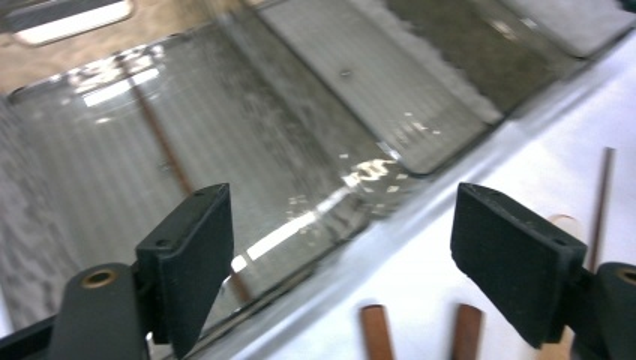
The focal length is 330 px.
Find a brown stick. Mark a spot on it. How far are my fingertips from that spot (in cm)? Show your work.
Where the fingertips would meet: pixel (345, 201), depth: about 11.4 cm
Brown stick: pixel (372, 312), depth: about 20.8 cm
Forward = object depth - fingertip depth = 20.8 - 11.4 = 9.4 cm
Right of the fingertips: about 2.5 cm
Down from the fingertips: about 7.7 cm
Distance = sqrt(forward^2 + right^2 + down^2) = sqrt(9.4^2 + 2.5^2 + 7.7^2) = 12.4 cm
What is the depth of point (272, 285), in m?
0.215
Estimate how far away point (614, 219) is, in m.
0.269
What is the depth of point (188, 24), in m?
0.299
